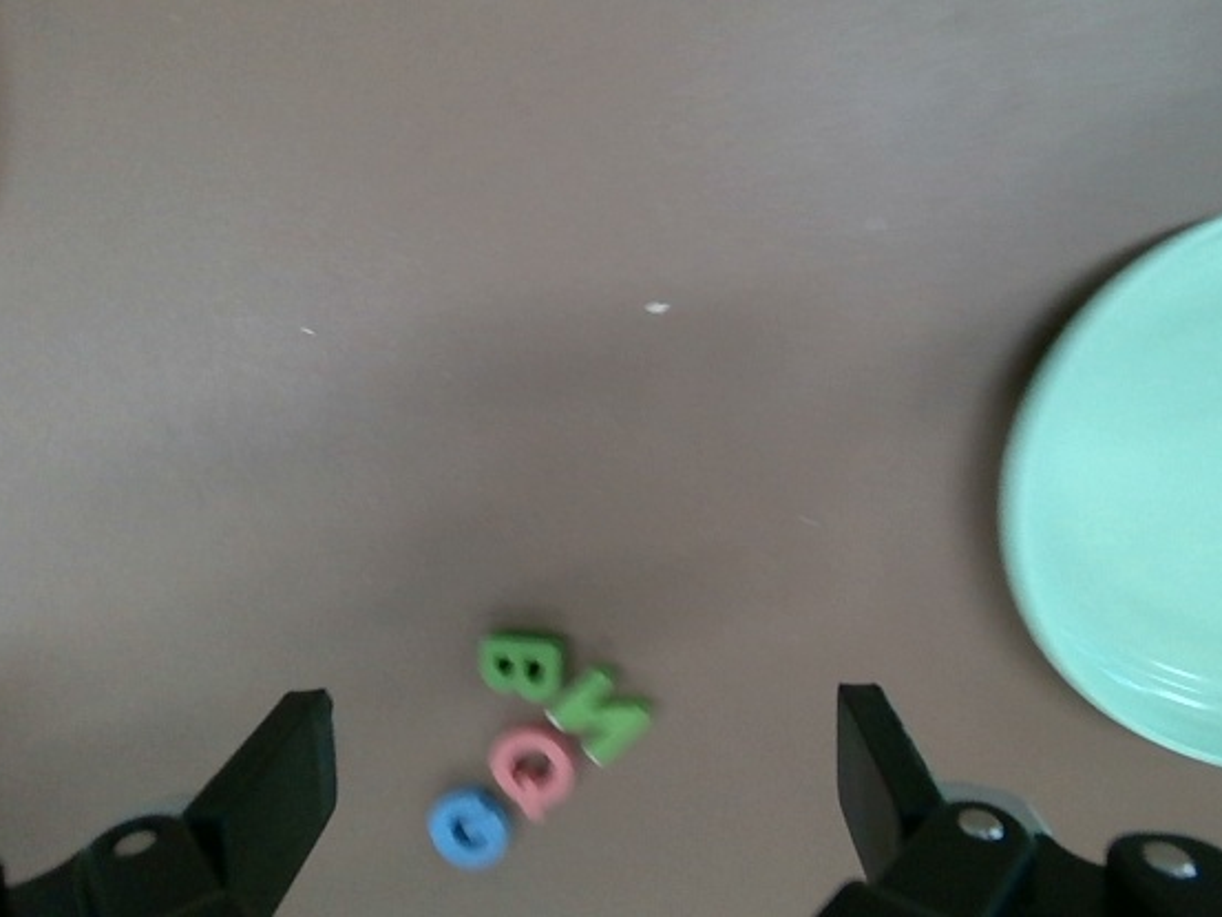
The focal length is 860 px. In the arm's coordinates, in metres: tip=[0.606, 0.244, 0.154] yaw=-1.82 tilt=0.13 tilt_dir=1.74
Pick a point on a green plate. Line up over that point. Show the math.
Green plate: at (1174, 487)
Spot straight below the gripper: (659, 476)
Error right in the image ≈ 0.183 m
Error up in the image ≈ 0.000 m
Image right, in the arm's axes = (cos(yaw), sin(yaw)) = (cos(-1.82), sin(-1.82)) = (-0.247, -0.969)
Image up, in the arm's axes = (-sin(yaw), cos(yaw)) = (0.969, -0.247)
Move = error right · image right + error up · image up = 0.183 · (-0.247, -0.969) + 0.000 · (0.969, -0.247) = (-0.045, -0.177) m
Target = tip + move = (0.606, 0.244) + (-0.045, -0.177) = (0.561, 0.067) m
Distance to move = √((-0.045)² + (-0.177)²) = 0.183 m
Lined up already (within 0.02 m)? 0.183 ≥ 0.02, so no
